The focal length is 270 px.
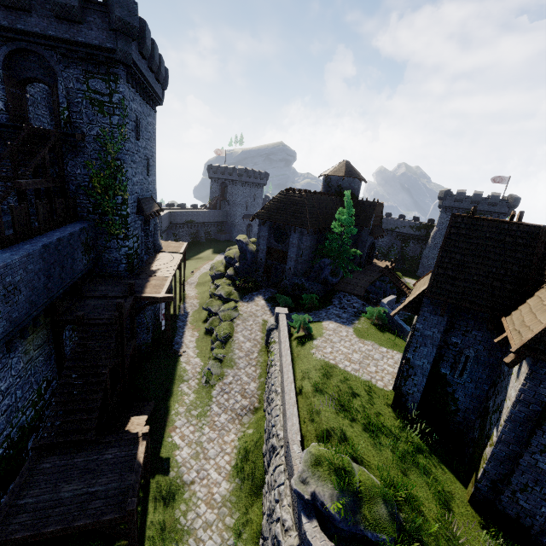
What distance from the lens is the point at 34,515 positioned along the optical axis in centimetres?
866

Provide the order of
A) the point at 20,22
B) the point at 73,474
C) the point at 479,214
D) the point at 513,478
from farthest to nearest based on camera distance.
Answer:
the point at 479,214 > the point at 20,22 > the point at 73,474 > the point at 513,478

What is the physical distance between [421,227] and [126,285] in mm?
56650

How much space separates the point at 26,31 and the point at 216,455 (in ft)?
83.4

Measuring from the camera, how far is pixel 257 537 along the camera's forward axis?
10.9m

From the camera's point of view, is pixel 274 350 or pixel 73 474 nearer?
pixel 73 474

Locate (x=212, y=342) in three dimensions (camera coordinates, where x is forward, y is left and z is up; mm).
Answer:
(22797, 5022, -5806)

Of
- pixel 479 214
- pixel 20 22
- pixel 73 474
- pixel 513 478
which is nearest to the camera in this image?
pixel 513 478

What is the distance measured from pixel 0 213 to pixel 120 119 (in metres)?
10.1

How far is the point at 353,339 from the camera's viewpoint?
62.1 feet

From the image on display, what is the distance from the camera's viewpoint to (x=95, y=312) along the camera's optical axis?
15.2 metres

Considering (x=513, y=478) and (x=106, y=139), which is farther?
(x=106, y=139)

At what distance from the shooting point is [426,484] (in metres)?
9.62

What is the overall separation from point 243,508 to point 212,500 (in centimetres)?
153

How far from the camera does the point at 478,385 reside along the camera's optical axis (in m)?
11.0

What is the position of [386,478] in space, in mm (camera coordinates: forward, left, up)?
(9562, -3959, -7187)

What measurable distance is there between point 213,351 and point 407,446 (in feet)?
47.2

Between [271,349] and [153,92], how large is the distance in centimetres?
2321

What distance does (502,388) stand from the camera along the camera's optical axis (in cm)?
926

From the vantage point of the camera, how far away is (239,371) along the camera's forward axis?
1962cm

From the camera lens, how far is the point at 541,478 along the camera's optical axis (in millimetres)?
7723

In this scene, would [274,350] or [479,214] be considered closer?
[274,350]

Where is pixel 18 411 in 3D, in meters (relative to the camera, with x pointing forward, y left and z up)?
(11.89, 11.09, -6.04)
